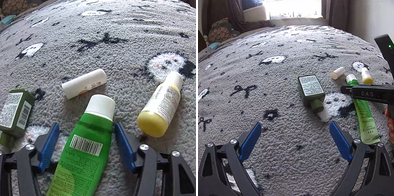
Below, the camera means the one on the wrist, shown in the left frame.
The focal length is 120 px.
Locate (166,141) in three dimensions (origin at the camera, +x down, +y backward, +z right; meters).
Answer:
(0.044, -0.098, 0.072)

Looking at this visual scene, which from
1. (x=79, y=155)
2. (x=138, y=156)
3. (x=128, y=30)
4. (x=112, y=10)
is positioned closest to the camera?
(x=138, y=156)

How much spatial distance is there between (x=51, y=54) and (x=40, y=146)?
18.4cm

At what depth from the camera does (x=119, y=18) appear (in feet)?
0.819

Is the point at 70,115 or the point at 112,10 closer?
the point at 70,115

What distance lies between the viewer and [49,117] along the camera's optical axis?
13.2cm

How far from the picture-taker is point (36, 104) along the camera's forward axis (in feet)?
0.483

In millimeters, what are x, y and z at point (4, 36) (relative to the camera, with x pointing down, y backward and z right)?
(-372, -449, -547)

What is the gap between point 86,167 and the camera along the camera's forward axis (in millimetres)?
87

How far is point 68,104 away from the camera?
138 mm

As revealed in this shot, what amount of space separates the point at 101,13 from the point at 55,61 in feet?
0.748

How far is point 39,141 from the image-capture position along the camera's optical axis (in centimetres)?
7.9

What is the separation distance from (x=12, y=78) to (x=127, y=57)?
233 mm

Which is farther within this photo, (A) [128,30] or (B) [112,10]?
(B) [112,10]

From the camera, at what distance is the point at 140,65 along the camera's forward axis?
5.98 inches

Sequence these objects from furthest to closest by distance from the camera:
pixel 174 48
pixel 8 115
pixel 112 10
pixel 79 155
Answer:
pixel 112 10 → pixel 174 48 → pixel 8 115 → pixel 79 155

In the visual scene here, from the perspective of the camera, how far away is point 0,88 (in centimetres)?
18.9

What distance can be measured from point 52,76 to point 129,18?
246mm

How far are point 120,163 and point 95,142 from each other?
3.4 centimetres

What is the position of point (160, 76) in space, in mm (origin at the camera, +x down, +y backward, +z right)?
(-28, -139, 85)

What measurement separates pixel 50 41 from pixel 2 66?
0.169 metres

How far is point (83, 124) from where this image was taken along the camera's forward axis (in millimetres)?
101
